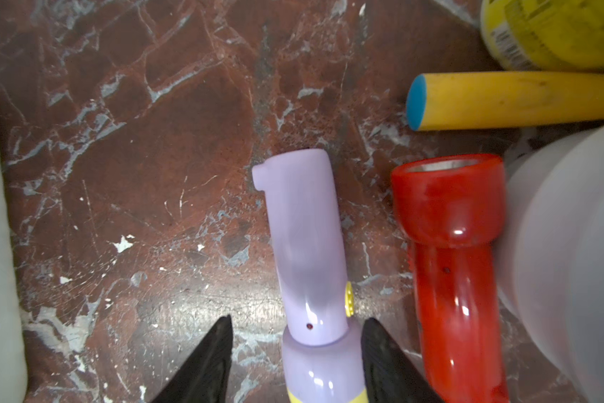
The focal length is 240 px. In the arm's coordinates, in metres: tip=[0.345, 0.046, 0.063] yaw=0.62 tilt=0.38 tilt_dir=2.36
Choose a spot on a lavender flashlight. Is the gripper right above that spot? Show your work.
Lavender flashlight: at (309, 241)
Where the gripper would land: (299, 298)
Error right in the picture ≈ 0.004 m
Error up in the picture ≈ 0.027 m
Picture right, in the arm's axes = (cos(yaw), sin(yaw)) = (cos(0.62), sin(0.62)) = (0.814, 0.581)
Picture up, in the arm's axes = (-sin(yaw), cos(yaw)) = (-0.581, 0.814)
Move = error right × picture right + error up × picture up = 0.004 × (0.814, 0.581) + 0.027 × (-0.581, 0.814) = (-0.012, 0.024) m
Target = tip + move = (0.345, 0.046) + (-0.012, 0.024) = (0.333, 0.070) m
Distance to move = √((-0.012)² + 0.024²) = 0.027 m
Lined up (within 0.02 m)? 0.027 ≥ 0.02, so no
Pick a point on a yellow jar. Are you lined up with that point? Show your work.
Yellow jar: at (567, 20)
Where the gripper would land: (299, 298)
Error right in the picture ≈ 0.104 m
Error up in the picture ≈ 0.113 m
Picture right, in the arm's axes = (cos(yaw), sin(yaw)) = (cos(0.62), sin(0.62)) = (0.814, 0.581)
Picture up, in the arm's axes = (-sin(yaw), cos(yaw)) = (-0.581, 0.814)
Move = error right × picture right + error up × picture up = 0.104 × (0.814, 0.581) + 0.113 × (-0.581, 0.814) = (0.019, 0.152) m
Target = tip + move = (0.345, 0.046) + (0.019, 0.152) = (0.364, 0.198) m
Distance to move = √(0.019² + 0.152²) = 0.153 m
Lined up (within 0.02 m)? 0.153 ≥ 0.02, so no
